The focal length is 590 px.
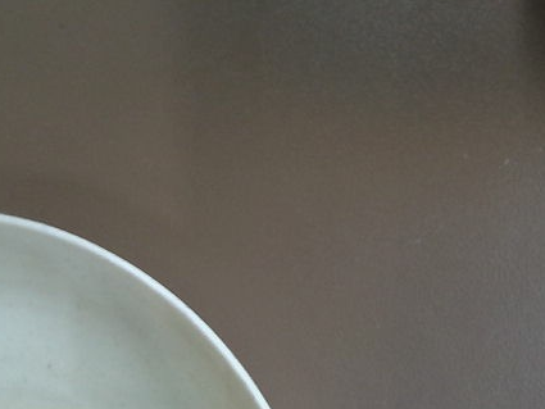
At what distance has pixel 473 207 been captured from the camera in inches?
6.33

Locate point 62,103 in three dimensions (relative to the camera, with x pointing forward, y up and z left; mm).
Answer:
(179, 30, 63)

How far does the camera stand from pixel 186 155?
6.80 inches

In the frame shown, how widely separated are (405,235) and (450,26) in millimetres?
59

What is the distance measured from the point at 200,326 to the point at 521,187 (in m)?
0.094

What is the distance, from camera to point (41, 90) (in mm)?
180

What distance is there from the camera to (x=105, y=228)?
0.573 feet

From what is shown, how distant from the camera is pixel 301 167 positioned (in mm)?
168

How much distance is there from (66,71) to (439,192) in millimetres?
115

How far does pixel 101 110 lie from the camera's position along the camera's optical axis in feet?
0.581

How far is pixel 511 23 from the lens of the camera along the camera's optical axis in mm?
162

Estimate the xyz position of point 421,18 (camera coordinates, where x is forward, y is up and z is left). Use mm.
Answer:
(166, 51, -41)

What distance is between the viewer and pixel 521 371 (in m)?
0.157

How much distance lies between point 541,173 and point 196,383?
109 mm

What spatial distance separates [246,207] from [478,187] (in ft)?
0.210

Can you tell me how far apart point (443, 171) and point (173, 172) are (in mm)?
76

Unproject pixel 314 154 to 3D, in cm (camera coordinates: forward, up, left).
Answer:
(16.7, 1.4, -1.2)

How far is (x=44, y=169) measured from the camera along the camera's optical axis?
0.178 meters
